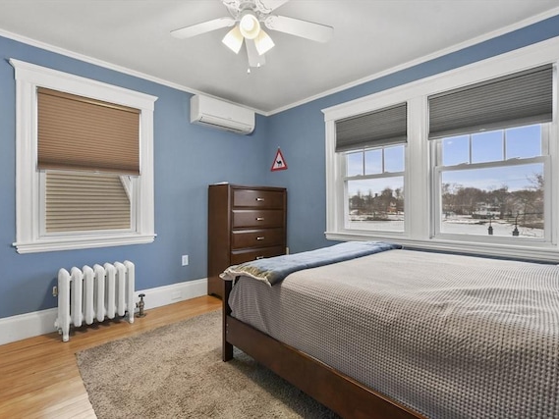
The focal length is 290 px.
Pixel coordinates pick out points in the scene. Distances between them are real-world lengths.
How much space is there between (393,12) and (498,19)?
0.80 meters

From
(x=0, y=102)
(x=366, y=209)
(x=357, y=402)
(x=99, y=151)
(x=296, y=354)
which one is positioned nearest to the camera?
(x=357, y=402)

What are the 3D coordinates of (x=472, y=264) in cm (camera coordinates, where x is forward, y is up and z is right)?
(185, -35, 121)

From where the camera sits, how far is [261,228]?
11.8 feet

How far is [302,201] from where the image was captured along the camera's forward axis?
379 centimetres

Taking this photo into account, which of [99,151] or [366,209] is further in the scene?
[366,209]

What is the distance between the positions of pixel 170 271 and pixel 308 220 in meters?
1.73

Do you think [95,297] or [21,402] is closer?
[21,402]

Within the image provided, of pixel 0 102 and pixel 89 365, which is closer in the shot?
pixel 89 365

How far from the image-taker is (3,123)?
2.30m

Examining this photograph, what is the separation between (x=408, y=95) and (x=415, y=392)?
2595mm

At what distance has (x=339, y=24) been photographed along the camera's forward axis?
220 centimetres

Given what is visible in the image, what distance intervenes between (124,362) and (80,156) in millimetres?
1816

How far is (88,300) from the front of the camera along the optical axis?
243cm

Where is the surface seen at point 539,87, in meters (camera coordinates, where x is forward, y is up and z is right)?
(2.14, 0.89, 1.90)

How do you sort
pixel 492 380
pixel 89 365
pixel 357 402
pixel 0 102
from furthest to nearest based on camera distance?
pixel 0 102
pixel 89 365
pixel 357 402
pixel 492 380

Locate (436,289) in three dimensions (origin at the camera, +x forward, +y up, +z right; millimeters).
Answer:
(1311, -360, 701)

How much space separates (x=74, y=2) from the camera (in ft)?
6.46

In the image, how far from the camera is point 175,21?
7.09 feet

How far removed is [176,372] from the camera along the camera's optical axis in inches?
72.4

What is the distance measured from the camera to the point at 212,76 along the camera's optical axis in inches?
120

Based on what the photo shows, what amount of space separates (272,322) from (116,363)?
1168mm

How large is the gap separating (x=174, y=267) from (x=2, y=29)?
245 centimetres
